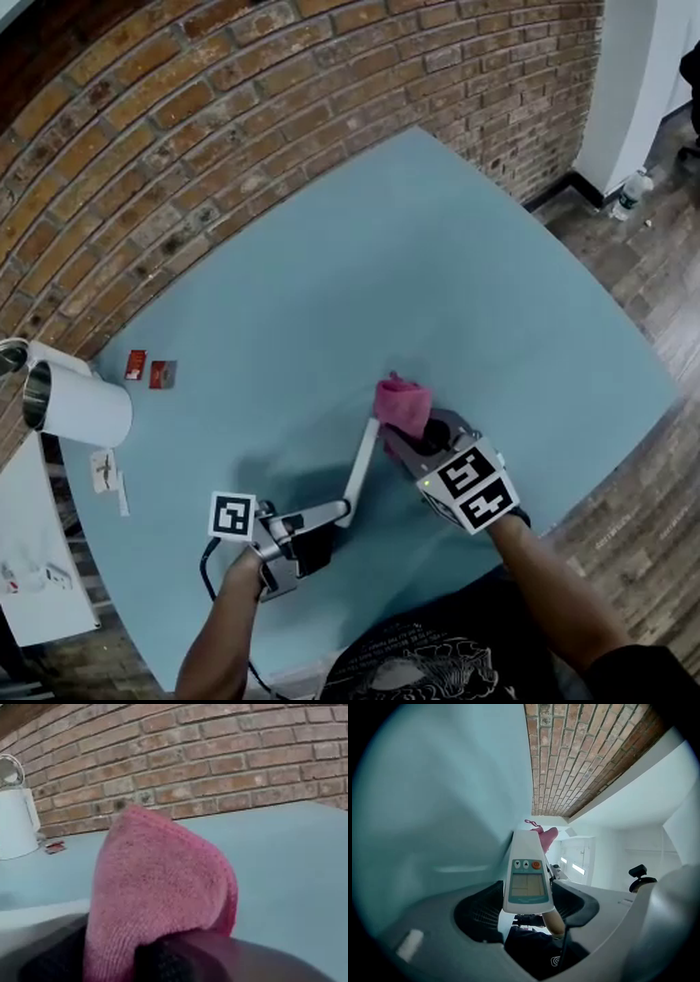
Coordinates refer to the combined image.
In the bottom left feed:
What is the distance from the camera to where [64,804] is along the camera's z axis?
23.65 inches

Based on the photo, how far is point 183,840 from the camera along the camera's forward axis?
0.099 meters

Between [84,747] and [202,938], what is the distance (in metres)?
0.667

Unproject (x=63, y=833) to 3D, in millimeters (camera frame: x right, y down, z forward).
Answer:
(-426, -33, 633)

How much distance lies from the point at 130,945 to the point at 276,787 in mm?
618

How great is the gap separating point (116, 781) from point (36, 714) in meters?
0.461

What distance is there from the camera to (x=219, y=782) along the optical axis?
0.558m

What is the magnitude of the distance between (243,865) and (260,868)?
0.94 inches

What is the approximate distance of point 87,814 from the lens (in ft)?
1.992

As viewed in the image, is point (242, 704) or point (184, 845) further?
point (242, 704)

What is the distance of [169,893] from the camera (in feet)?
0.276

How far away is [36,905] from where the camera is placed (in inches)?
7.81

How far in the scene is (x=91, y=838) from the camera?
1.760 ft

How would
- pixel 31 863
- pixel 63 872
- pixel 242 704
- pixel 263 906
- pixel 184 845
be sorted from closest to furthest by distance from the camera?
1. pixel 184 845
2. pixel 263 906
3. pixel 63 872
4. pixel 31 863
5. pixel 242 704

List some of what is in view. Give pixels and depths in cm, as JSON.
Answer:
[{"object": "cloth", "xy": [151, 884], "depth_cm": 8.4}]

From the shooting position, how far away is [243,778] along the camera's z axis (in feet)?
1.807

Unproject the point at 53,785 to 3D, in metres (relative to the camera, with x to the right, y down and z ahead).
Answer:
(-0.448, -0.220, 0.579)

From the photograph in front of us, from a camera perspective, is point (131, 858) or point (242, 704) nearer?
point (131, 858)
